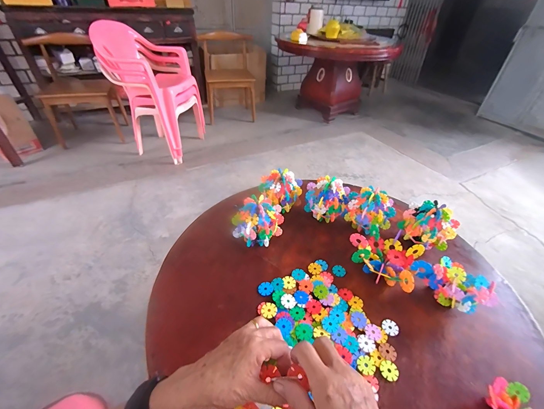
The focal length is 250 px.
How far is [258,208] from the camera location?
1.940 feet

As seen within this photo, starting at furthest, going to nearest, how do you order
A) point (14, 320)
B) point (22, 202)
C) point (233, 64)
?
point (233, 64), point (22, 202), point (14, 320)

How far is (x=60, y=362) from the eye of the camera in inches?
34.79

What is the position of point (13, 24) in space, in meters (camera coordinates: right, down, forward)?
(-1.780, -1.243, 1.756)

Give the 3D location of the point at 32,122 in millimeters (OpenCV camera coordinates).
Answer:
(-1956, -672, 2080)

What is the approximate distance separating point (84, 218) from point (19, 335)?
0.622m

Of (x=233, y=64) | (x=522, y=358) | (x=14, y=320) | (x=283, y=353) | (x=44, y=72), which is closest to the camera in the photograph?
(x=283, y=353)

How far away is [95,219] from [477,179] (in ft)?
7.927

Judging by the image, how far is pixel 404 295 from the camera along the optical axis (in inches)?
21.98

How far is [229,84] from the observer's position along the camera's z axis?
2165 millimetres

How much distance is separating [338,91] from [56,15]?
7.233ft

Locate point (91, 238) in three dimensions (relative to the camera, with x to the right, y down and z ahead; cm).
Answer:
(-91.9, 17.4, 130.3)

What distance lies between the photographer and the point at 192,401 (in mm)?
257

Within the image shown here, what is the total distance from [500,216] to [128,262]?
1.987 meters

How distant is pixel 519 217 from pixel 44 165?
9.721 ft

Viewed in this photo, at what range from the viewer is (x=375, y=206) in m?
0.648

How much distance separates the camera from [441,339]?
49.4 cm

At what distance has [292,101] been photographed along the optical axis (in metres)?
2.730

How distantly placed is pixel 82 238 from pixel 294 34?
2033mm

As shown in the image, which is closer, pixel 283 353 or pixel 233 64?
pixel 283 353

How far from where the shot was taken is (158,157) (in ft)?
6.225

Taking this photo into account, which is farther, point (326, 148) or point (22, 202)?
point (326, 148)

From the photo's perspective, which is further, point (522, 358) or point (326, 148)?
point (326, 148)
